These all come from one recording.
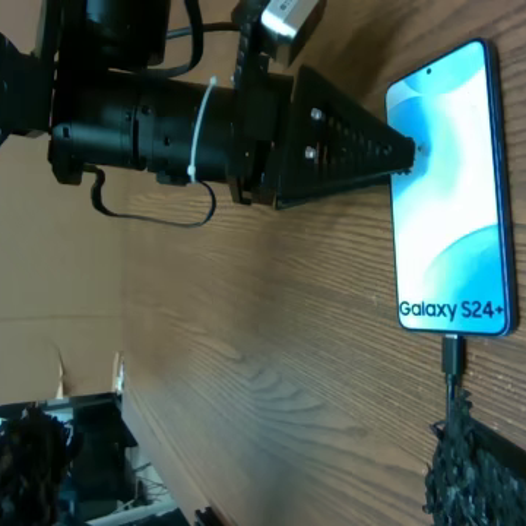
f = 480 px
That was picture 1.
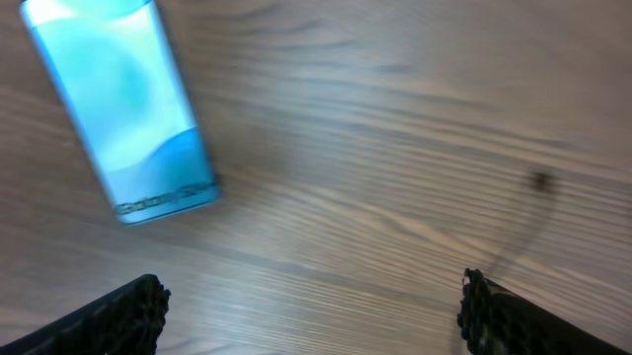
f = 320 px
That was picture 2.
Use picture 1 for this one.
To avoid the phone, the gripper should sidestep left.
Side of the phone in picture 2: left.
